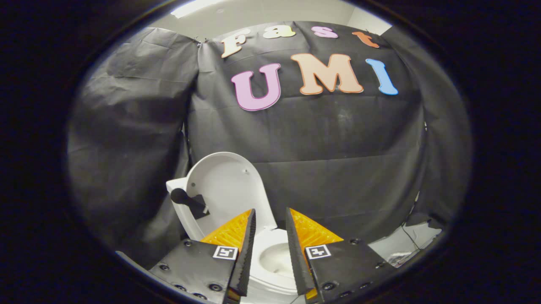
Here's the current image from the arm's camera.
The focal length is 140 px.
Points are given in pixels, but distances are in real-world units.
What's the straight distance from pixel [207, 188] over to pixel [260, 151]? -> Estimated: 0.421 m.
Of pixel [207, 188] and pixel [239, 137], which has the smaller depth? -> Going with pixel [207, 188].
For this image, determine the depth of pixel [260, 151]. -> Somewhere near 0.727 m.
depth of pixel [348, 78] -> Approximately 0.519 m.
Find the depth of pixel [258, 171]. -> Its depth is about 0.743 m.
